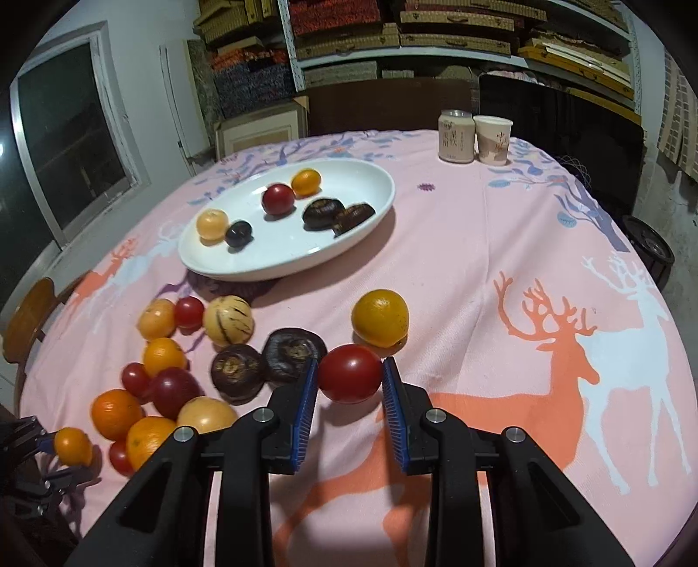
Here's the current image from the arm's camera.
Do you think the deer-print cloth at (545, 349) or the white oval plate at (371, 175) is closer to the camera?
deer-print cloth
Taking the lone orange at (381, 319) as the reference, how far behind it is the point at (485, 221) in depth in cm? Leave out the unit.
9.9
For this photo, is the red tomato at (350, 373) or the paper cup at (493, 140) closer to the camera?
red tomato
